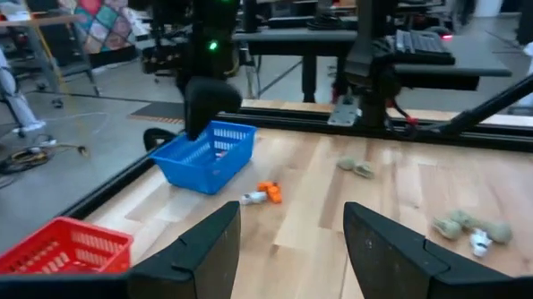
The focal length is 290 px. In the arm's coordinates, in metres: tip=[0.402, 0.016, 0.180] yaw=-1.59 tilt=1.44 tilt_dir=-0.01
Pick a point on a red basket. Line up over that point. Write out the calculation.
Red basket: at (72, 246)
Spot straight below the gripper: below the picture
Offset right in the picture ~ -0.238 m
Offset up in the picture ~ 0.157 m
Picture right, in the arm's axes = (cos(yaw), sin(yaw)) = (cos(-1.59), sin(-1.59)) = (-0.019, -1.000)
Picture up, in the arm's axes = (-sin(yaw), cos(yaw)) = (1.000, -0.019)
Move = offset right * picture right + offset up * picture up = -0.238 * (-0.019, -1.000) + 0.157 * (1.000, -0.019) = (0.162, 0.235) m
Target = tip + move = (0.402, 0.016) + (0.162, 0.235) = (0.564, 0.251) m
Distance to move = sqrt(0.162**2 + 0.235**2) = 0.285 m
Lined up to begin with (within 0.02 m)? 0.285 >= 0.02, so no
